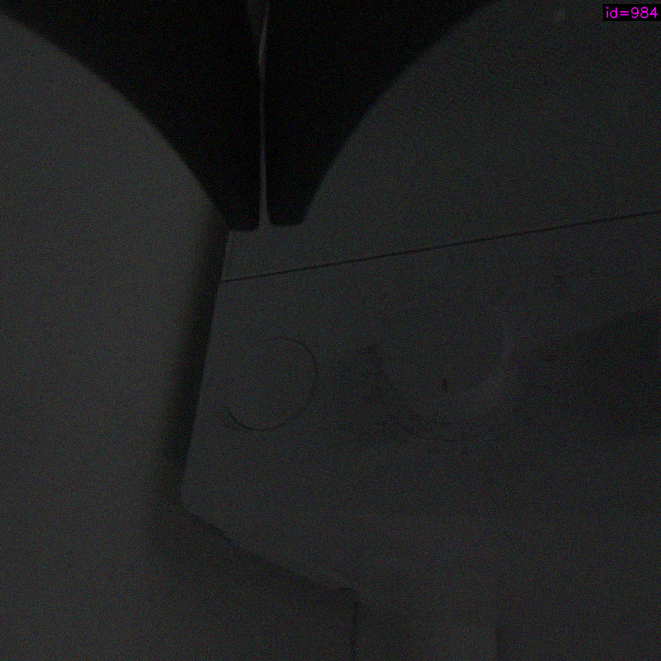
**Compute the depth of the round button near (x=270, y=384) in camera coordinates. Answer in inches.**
9.4 inches

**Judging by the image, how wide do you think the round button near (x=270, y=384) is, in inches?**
1.4 inches

